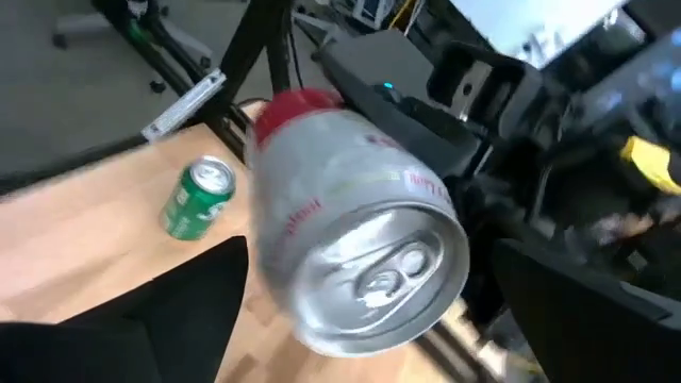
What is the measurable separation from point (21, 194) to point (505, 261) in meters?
0.505

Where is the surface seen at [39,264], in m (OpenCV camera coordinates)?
(-0.327, 0.078, 0.363)

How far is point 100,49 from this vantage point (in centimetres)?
159.1

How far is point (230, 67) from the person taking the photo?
1.732 ft

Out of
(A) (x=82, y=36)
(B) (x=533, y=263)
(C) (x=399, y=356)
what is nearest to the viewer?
(B) (x=533, y=263)

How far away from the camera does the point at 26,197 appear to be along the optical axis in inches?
15.28

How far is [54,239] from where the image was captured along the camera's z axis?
38.2 centimetres

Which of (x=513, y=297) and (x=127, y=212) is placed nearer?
(x=513, y=297)

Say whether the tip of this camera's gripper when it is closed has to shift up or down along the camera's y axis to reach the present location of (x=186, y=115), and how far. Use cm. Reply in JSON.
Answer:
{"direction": "up", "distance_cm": 13.7}

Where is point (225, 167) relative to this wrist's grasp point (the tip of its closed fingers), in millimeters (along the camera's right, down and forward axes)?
(-160, -48, 314)

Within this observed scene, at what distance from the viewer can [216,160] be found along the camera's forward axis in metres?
0.421

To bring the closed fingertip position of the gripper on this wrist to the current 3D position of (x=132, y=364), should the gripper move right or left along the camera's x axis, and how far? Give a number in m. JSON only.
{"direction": "left", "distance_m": 0.046}

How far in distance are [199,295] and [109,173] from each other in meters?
0.480

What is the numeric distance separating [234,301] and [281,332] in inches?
16.94

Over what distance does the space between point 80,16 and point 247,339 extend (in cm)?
187.5

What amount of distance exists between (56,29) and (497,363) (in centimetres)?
204.5

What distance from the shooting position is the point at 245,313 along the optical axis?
0.468 m

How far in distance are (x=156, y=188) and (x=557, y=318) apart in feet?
1.705

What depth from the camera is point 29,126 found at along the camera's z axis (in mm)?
1230

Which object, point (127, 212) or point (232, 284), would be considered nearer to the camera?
point (232, 284)

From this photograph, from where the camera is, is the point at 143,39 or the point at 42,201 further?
the point at 143,39

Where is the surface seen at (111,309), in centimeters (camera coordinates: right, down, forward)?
(-4.3, 2.1, 6.2)

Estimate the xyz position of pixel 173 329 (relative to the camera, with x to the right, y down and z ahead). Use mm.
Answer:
(-33, 27, 66)

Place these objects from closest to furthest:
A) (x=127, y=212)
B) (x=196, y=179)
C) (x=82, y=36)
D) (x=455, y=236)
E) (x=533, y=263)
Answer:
(x=533, y=263)
(x=455, y=236)
(x=196, y=179)
(x=127, y=212)
(x=82, y=36)

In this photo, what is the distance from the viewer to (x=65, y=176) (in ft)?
1.390

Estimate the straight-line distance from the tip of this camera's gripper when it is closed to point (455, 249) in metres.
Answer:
0.026

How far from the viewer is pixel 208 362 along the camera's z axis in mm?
80
